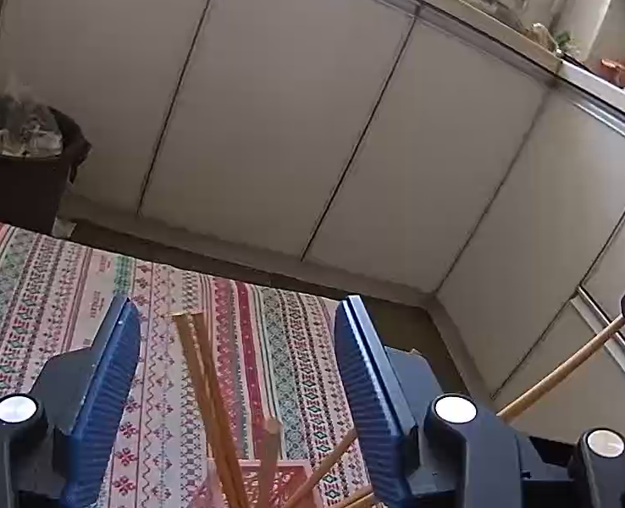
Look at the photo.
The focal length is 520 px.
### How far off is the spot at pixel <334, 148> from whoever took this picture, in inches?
It's roughly 43.4 in from the lens.

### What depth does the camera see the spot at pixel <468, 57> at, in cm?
Depth: 104.0 cm.

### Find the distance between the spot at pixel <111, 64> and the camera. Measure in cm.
Depth: 90.5 cm.

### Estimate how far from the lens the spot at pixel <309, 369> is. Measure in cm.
Its depth is about 59.2 cm.

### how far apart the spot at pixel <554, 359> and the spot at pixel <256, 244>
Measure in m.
It comes to 0.712 m.

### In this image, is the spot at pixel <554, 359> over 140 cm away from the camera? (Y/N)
N

